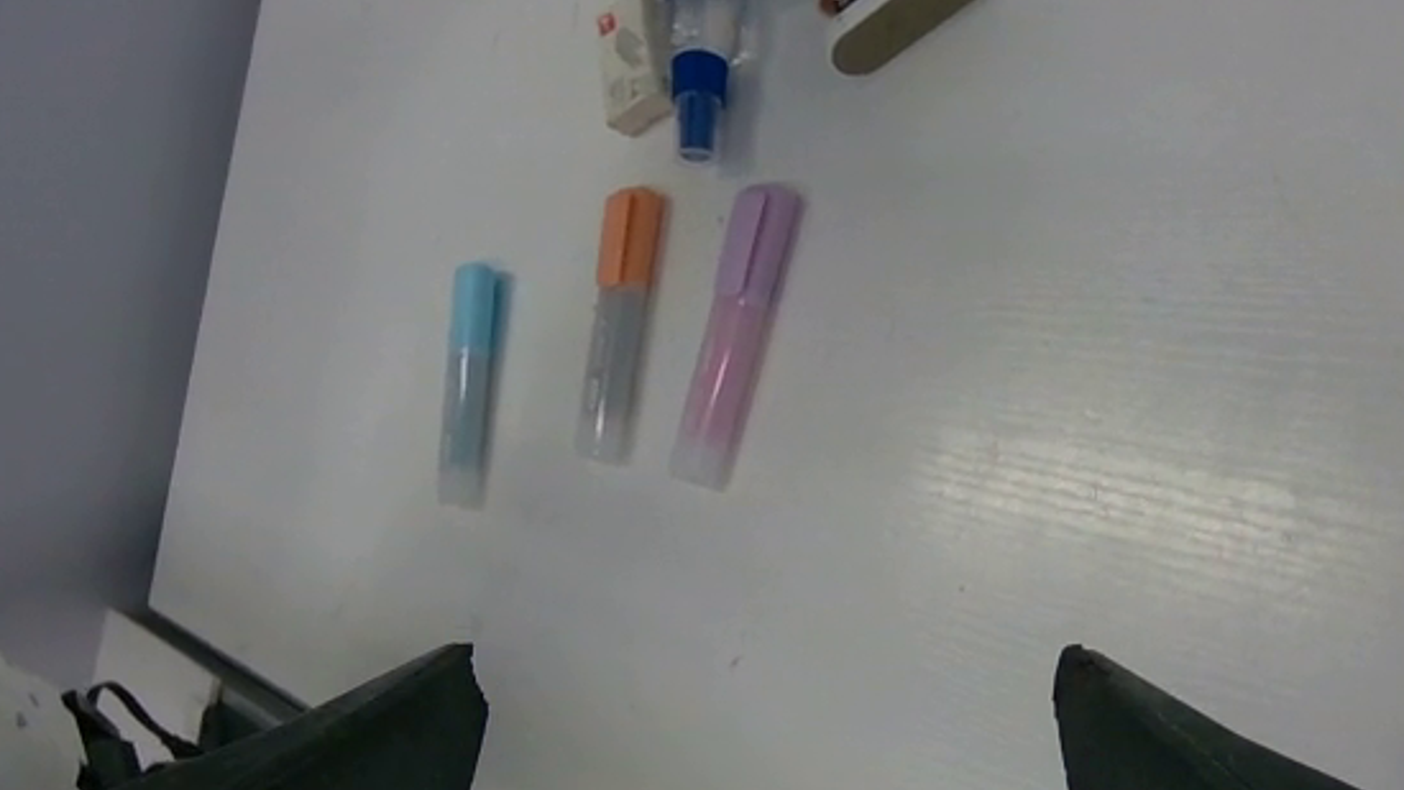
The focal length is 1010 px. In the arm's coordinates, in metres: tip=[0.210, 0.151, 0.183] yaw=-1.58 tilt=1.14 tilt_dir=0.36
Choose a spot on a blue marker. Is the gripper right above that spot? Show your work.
Blue marker: at (479, 285)
Where the gripper would land: (1169, 674)
Gap right in the picture ≈ -0.311 m
Gap up in the picture ≈ 0.186 m
Picture right, in the arm's axes = (cos(yaw), sin(yaw)) = (cos(-1.58), sin(-1.58)) = (-0.009, -1.000)
Picture up, in the arm's axes = (-sin(yaw), cos(yaw)) = (1.000, -0.009)
Move = gap right × picture right + gap up × picture up = -0.311 × (-0.009, -1.000) + 0.186 × (1.000, -0.009) = (0.189, 0.309) m
New position = tip + move = (0.210, 0.151) + (0.189, 0.309) = (0.399, 0.460) m
Length of the move = √(0.189² + 0.309²) = 0.362 m
Lined up (within 0.02 m)? 0.362 ≥ 0.02, so no
